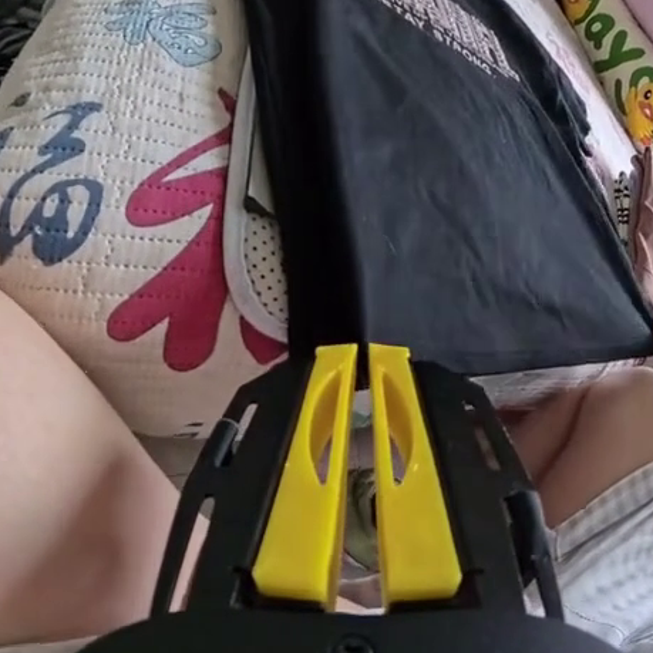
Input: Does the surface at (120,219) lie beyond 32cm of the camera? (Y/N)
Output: N
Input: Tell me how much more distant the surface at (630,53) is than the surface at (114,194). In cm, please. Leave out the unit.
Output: 80.9
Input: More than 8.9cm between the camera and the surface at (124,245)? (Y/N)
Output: Y
